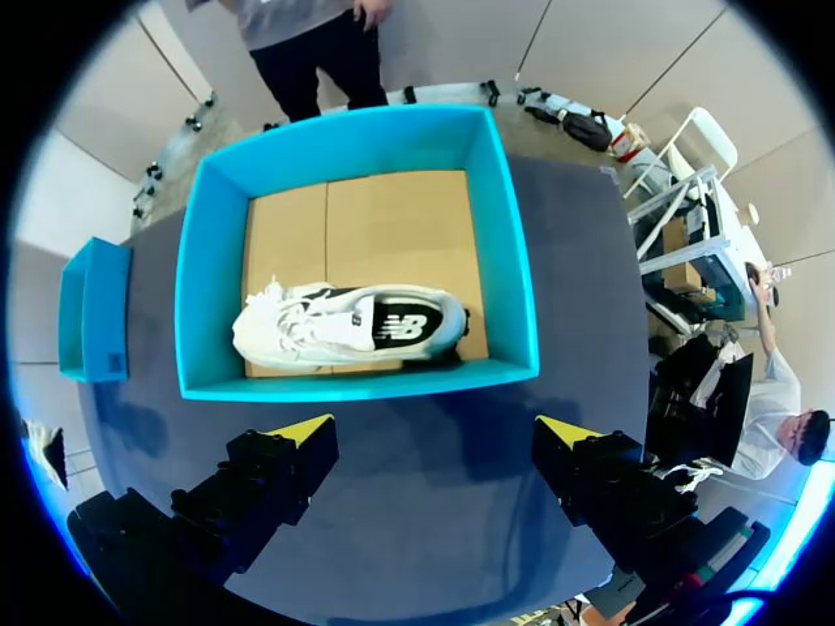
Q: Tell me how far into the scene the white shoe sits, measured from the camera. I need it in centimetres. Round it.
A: About 25 cm.
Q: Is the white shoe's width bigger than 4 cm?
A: yep
